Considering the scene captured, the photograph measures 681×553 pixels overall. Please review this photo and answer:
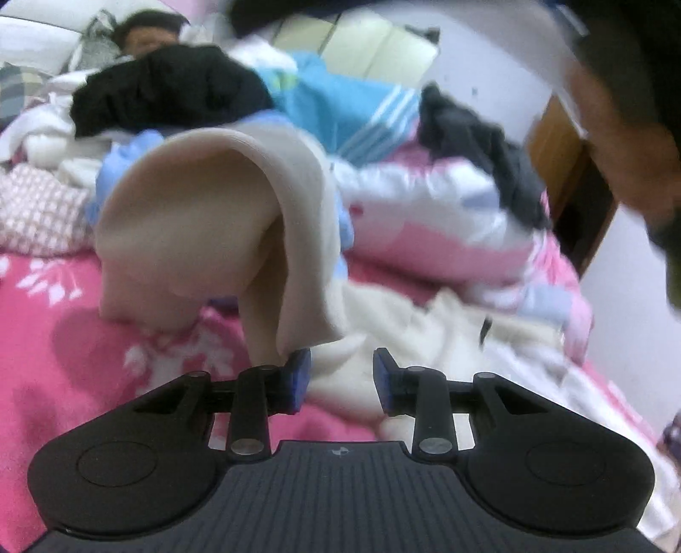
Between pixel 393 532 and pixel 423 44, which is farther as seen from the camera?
pixel 423 44

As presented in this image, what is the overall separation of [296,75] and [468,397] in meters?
0.549

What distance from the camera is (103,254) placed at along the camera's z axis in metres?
0.120

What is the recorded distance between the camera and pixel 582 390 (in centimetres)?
38.0

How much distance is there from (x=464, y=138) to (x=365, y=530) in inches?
21.73

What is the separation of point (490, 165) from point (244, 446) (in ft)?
1.776

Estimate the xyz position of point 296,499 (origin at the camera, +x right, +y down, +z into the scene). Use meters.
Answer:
(-0.008, 0.039, 0.047)

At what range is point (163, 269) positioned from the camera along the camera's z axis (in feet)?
0.403

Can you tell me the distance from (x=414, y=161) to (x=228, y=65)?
0.380 m

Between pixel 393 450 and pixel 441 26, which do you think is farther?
pixel 441 26

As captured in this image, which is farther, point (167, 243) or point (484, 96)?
point (484, 96)

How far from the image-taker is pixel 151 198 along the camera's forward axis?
0.109 metres

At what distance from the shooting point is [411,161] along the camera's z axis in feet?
1.786

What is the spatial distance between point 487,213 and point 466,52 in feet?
8.143

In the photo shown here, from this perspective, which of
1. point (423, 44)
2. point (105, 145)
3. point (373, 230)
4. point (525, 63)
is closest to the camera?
point (105, 145)

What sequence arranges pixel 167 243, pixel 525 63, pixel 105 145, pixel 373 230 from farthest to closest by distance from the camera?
pixel 525 63, pixel 373 230, pixel 105 145, pixel 167 243

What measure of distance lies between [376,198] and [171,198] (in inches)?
13.58

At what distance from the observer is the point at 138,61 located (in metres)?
0.224

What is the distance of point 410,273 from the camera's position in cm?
54.0

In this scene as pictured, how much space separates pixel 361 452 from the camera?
6.1cm

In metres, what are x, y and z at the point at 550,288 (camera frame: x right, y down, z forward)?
(0.432, 0.015, 0.565)

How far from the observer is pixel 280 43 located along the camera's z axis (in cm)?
167.8

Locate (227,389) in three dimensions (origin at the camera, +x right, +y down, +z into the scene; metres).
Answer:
(-0.035, 0.033, 0.089)
